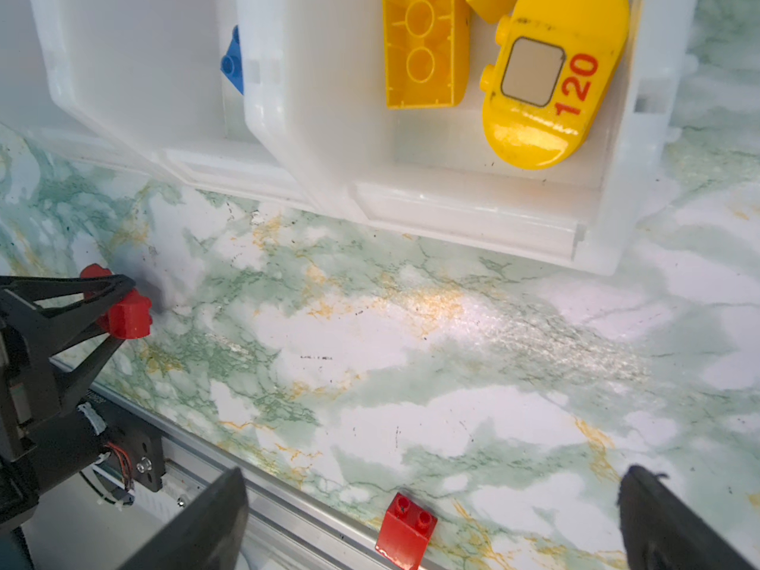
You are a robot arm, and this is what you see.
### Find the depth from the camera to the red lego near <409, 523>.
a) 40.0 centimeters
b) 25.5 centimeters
b

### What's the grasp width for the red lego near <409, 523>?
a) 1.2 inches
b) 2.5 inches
a

